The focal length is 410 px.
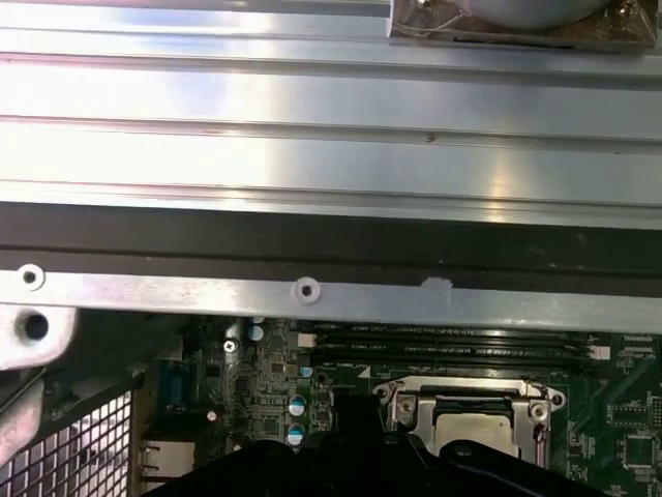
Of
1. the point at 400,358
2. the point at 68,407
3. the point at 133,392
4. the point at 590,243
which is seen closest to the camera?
the point at 590,243

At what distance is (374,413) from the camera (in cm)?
13.4

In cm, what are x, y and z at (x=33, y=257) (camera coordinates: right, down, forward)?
(-5.3, 0.1, 7.3)

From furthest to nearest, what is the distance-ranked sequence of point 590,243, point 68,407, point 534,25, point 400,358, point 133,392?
point 534,25, point 400,358, point 133,392, point 68,407, point 590,243

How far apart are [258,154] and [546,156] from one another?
0.582 ft

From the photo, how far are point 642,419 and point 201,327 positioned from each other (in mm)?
242

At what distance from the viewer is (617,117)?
0.820 ft

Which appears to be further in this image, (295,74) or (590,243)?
(295,74)

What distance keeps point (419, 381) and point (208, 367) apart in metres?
0.11

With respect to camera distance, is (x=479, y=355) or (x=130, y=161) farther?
(x=130, y=161)

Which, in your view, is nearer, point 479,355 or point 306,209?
point 479,355

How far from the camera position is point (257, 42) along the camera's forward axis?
25.2cm

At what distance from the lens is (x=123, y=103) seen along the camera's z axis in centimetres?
24.9

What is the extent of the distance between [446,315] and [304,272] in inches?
1.03

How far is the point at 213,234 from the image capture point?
72 mm

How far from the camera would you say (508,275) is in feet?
0.24

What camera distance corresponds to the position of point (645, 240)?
0.07 metres

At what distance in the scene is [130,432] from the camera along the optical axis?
0.18 meters

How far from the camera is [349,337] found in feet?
0.71

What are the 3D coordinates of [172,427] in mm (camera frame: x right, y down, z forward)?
(-77, 86, 202)

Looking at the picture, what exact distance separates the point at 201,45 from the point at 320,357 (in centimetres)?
20.1

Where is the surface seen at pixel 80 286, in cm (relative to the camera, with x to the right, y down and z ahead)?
(-4.5, 0.6, 7.3)
